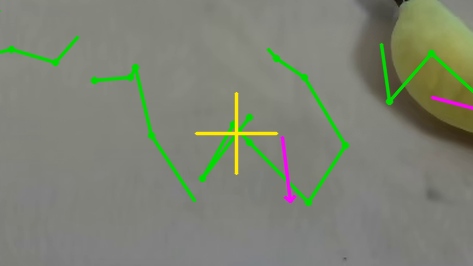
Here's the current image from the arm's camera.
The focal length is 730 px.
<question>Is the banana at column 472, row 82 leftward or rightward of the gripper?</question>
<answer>right</answer>
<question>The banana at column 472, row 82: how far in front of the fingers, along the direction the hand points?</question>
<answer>~0.257 meters</answer>
